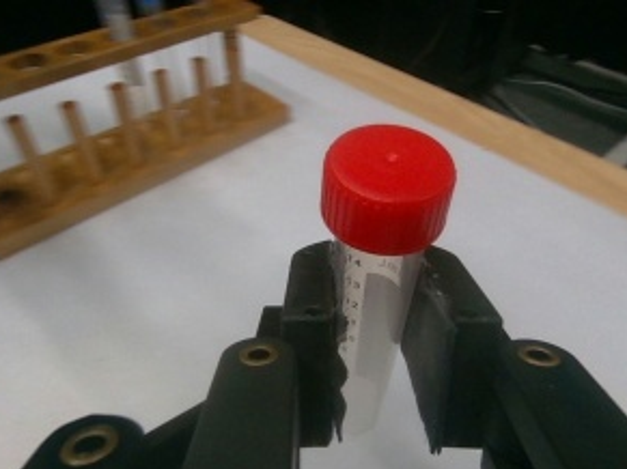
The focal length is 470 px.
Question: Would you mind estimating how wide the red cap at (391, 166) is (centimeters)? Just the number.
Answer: 1.6

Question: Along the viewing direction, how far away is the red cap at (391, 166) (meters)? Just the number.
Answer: 0.060

